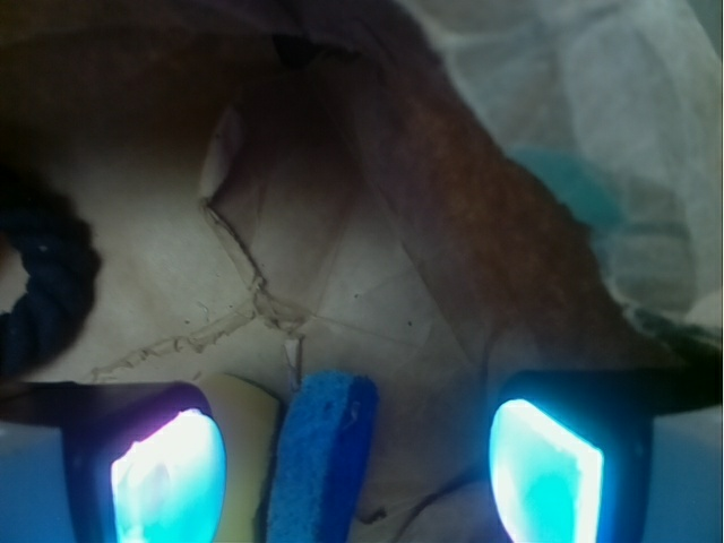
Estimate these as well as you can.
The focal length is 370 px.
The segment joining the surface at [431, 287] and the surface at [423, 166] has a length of 4.0 centimetres.
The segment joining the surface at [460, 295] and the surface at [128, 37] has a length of 13.3 centimetres.
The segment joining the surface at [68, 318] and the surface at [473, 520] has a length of 15.3 centimetres.
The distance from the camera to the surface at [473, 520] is 12.4 centimetres.
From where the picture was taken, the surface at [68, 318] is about 11.7 centimetres away.
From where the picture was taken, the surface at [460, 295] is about 12.6 centimetres away.
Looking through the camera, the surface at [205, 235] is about 12.5 centimetres away.
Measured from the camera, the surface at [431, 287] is 12.8 centimetres away.
